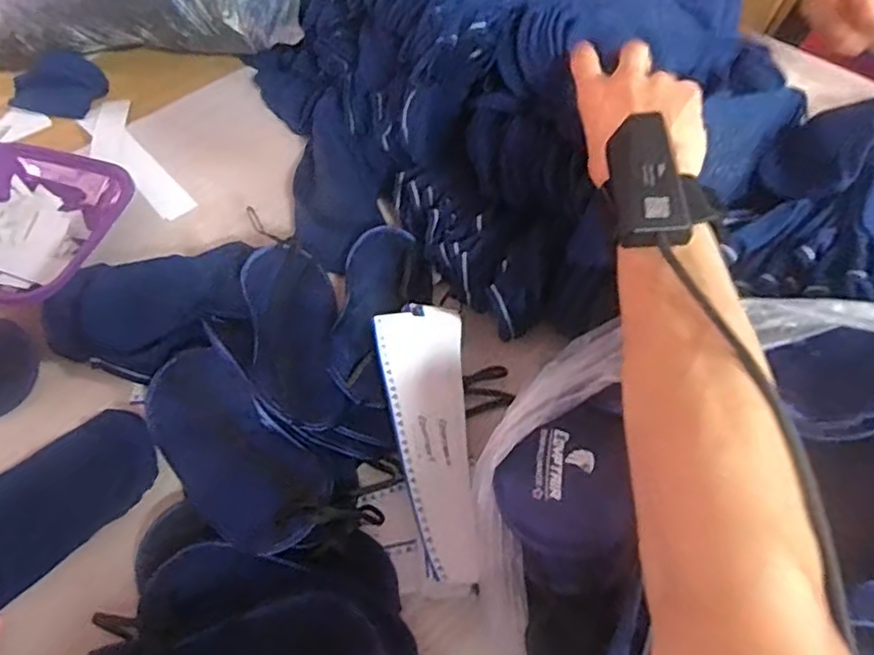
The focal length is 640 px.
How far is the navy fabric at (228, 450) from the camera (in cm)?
48.4
